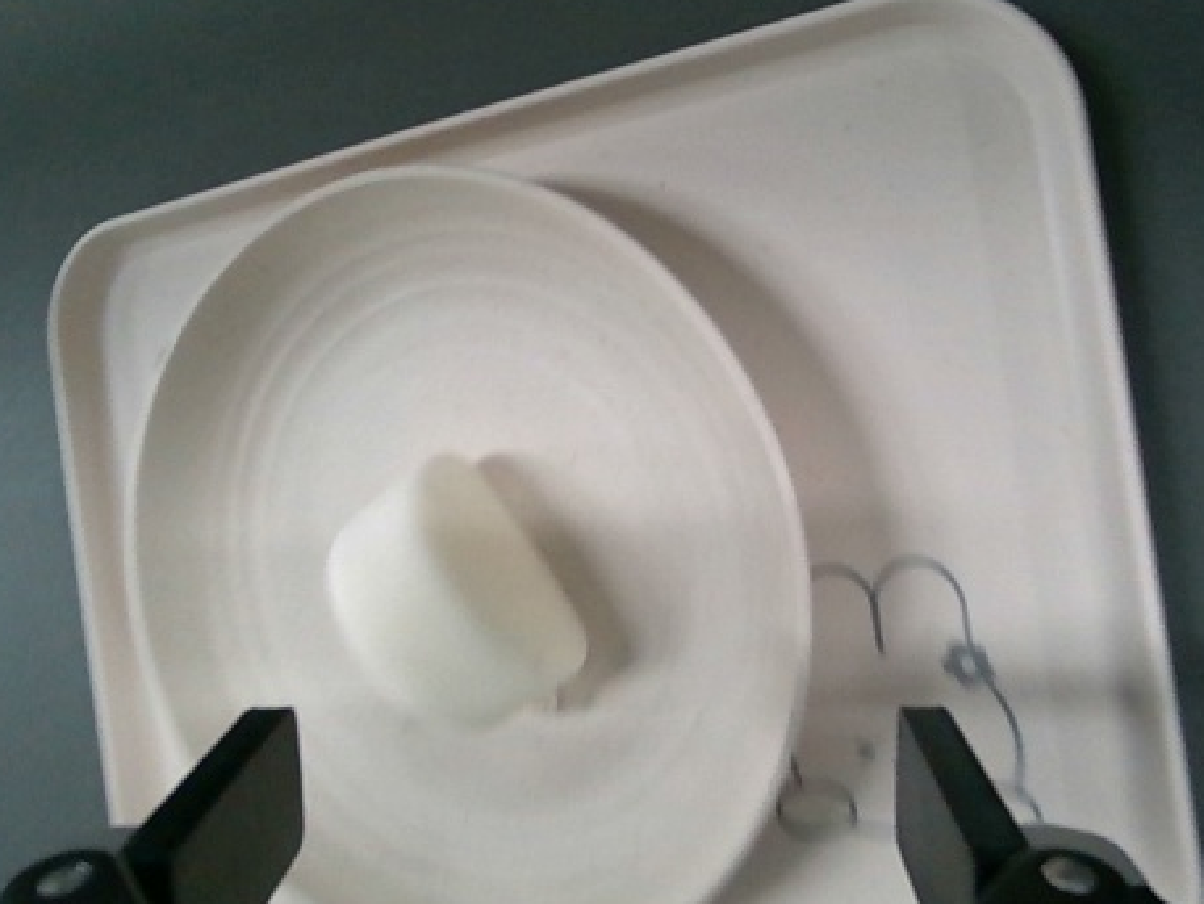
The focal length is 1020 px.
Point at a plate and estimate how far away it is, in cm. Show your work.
Location: (432, 308)
Edges: (236, 256), (716, 888)
Size in pixels = √((716 − 236)² + (888 − 256)²) = 794 px
Physical size ≈ 20.4 cm
Depth = focal length × physical size / size in pixels = 1020 × 20.4 / 794 = 26.2 cm
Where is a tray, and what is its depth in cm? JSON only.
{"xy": [863, 172], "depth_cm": 22.8}
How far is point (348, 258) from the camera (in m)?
0.281
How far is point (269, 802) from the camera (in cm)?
14.0
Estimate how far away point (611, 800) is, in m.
0.253
